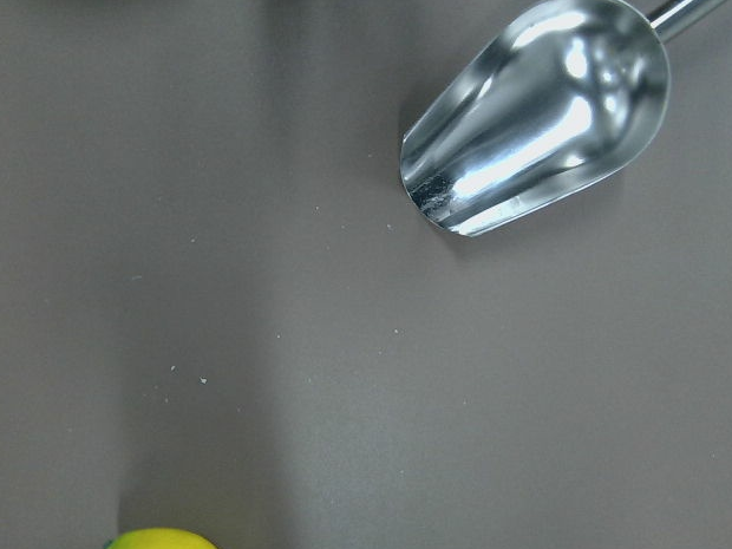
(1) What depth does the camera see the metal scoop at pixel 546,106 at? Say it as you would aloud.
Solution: Three hundred six millimetres.
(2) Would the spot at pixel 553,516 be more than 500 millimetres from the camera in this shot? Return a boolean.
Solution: False
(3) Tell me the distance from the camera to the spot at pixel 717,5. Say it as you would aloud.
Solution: Two hundred ninety-six millimetres.
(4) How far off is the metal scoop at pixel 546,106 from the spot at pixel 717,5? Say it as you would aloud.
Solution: One hundred seven millimetres.
